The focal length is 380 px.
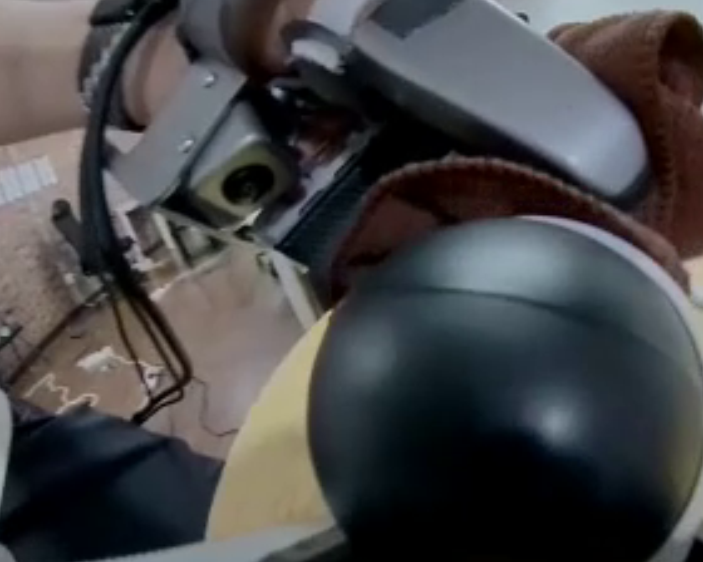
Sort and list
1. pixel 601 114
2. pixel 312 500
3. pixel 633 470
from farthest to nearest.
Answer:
pixel 312 500 > pixel 601 114 > pixel 633 470

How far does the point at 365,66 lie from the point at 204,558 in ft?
0.385

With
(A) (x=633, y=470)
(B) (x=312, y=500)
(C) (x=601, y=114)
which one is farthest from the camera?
(B) (x=312, y=500)

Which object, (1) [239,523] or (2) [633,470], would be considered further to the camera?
(1) [239,523]

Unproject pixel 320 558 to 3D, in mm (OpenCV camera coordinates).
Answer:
(-12, 61, 78)

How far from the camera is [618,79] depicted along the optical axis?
6.3 cm

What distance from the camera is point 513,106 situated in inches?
2.80

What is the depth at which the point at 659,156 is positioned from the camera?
0.201 feet

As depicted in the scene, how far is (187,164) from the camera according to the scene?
120mm

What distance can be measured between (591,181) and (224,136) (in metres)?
0.102

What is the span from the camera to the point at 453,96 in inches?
3.05

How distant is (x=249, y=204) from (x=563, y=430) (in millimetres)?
119

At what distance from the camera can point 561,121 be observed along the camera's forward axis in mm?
67

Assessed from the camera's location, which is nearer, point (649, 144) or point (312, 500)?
point (649, 144)

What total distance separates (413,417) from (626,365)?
0.036 meters

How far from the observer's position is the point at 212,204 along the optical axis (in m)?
0.128

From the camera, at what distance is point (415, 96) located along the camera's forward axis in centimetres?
8.6

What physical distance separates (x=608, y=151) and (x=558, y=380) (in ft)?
0.159

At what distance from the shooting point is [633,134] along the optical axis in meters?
0.062

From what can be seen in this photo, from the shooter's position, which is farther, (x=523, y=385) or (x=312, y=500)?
(x=312, y=500)

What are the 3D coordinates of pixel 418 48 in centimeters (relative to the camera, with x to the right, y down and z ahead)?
(1.1, -5.2, 8.1)

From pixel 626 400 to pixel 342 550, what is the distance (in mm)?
75

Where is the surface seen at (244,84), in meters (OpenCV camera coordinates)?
(-0.035, -0.058, 0.117)
